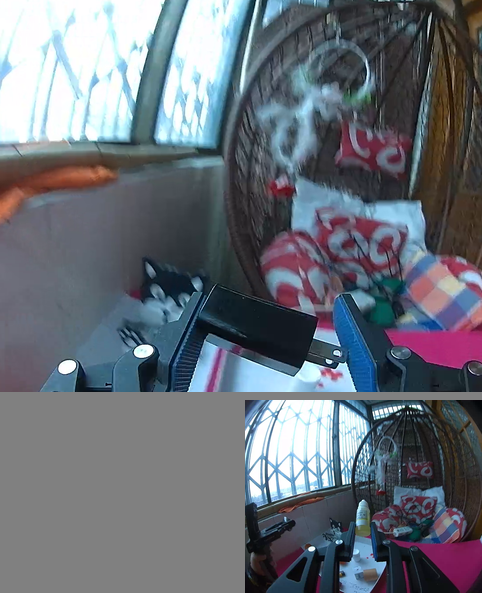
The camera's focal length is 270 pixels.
what is distance between the wicker egg chair at x=473, y=165 and the black charger plug at x=255, y=333
Give it in millimeters.
1219 mm.
Which is further into the scene, the white cap at x=303, y=383 or the wicker egg chair at x=473, y=165?
The wicker egg chair.
Estimate the distance from the camera to the spot at x=138, y=137. Give it in millimeters.
683 mm.
What's the z-distance of the black charger plug at x=255, y=333 from the camera? Give it in millimeters.
88 mm.
How far from the spot at x=145, y=259 is the spot at x=265, y=359? Give it in millimeters.
363 mm.
How far from the camera would you say the spot at x=145, y=259 is? Give it in millimeters.
410 mm.
How far is the spot at x=265, y=359 from me, looking through this camera? Give it in millimeters.
88 mm.
How far does the spot at x=460, y=245 lie from the point of view of this shot? Give it in millimeters.
765 mm.
